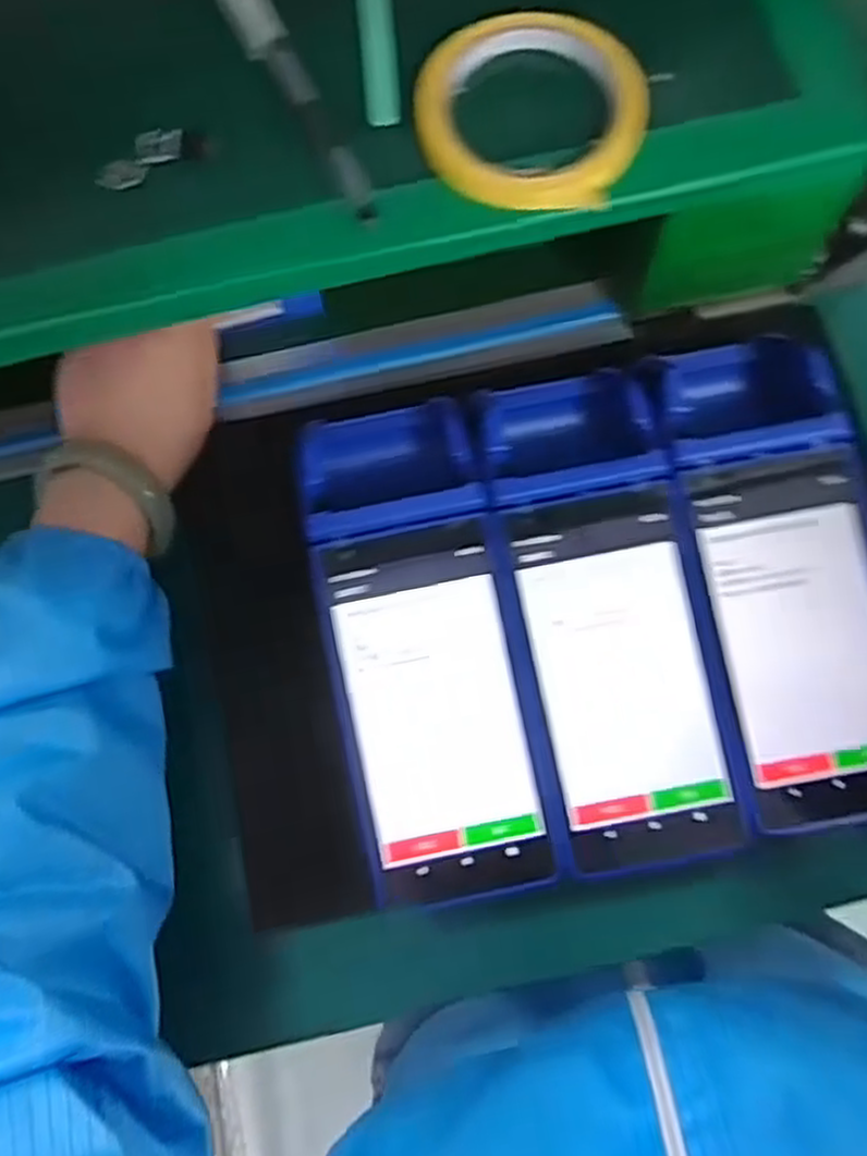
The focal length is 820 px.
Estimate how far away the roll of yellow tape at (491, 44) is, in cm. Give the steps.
Opposite edges: (413, 112), (651, 112)
Actual size ≈ 10.2 cm
Size in the image = 651 - 413 = 238 px
Distance = focal length * actual size / size in the image = 820 * 10.2 / 238 = 35.1 cm
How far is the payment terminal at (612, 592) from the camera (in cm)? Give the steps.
Opposite edges: (551, 382), (658, 870)
Actual size ≈ 21.9 cm
Size in the image = sqrt((658 - 551)^2 + (870 - 382)^2) = 500 px
Distance = focal length * actual size / size in the image = 820 * 21.9 / 500 = 35.9 cm
